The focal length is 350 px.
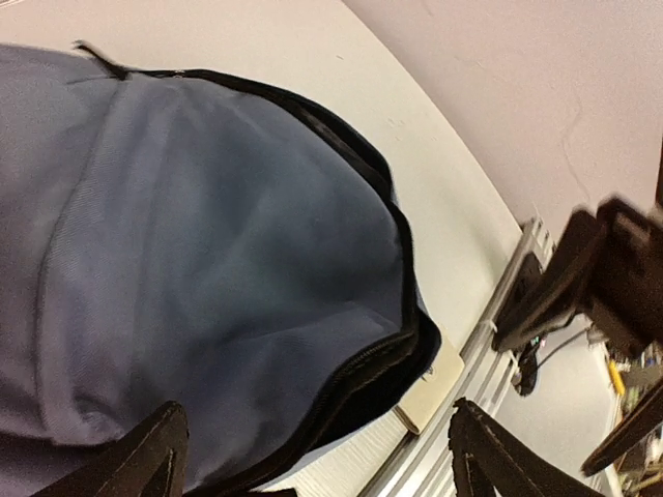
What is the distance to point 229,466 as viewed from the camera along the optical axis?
0.133 metres

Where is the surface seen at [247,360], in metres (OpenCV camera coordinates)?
(-0.039, 0.061, 0.172)

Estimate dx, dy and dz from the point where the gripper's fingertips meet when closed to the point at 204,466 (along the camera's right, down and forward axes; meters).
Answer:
(-0.053, 0.048, 0.035)

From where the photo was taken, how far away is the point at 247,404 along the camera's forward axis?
15.4 centimetres

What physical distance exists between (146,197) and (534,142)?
0.608 metres

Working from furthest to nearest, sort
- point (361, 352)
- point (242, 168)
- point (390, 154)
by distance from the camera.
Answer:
point (390, 154), point (242, 168), point (361, 352)

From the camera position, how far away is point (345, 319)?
0.204 metres

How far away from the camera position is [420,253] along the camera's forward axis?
0.427 metres

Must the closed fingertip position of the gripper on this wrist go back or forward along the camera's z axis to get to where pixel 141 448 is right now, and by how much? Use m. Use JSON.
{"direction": "back", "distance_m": 0.030}

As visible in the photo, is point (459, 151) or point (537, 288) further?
point (459, 151)

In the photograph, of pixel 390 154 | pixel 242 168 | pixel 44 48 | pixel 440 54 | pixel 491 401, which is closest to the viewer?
pixel 242 168

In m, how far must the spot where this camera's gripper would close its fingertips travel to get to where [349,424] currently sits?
0.084

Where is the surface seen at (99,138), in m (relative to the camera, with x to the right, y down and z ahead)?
(-0.134, -0.062, 0.177)

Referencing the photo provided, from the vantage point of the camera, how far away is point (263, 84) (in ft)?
0.893

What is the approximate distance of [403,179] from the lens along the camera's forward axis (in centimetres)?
46.1

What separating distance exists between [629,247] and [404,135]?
15.90 inches

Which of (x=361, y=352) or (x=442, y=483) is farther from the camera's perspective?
(x=442, y=483)

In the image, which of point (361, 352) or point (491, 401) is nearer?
point (361, 352)

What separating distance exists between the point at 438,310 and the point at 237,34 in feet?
1.463

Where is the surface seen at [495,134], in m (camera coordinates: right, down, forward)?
(0.318, -0.198, 0.575)

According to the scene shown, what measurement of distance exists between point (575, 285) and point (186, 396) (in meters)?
0.213

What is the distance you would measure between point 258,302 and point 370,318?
7.0 centimetres

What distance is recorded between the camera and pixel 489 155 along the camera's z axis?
1.987ft

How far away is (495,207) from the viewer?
0.567 m

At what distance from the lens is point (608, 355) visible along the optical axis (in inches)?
25.44

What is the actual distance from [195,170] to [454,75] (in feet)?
1.789

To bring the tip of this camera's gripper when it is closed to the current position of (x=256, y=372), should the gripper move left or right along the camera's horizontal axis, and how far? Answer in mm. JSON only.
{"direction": "left", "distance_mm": 33}
